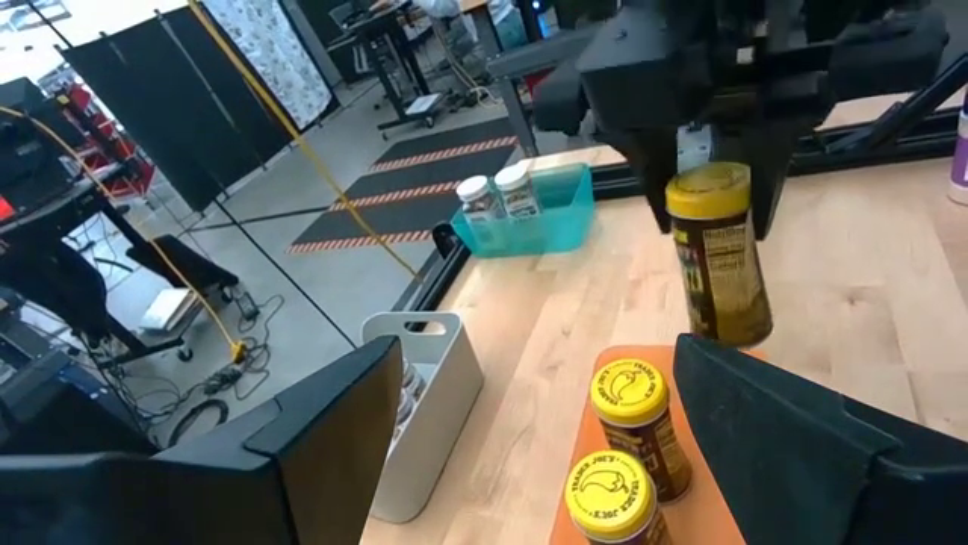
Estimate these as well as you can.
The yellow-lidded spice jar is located 20.2 centimeters from the end effector's fingertips.
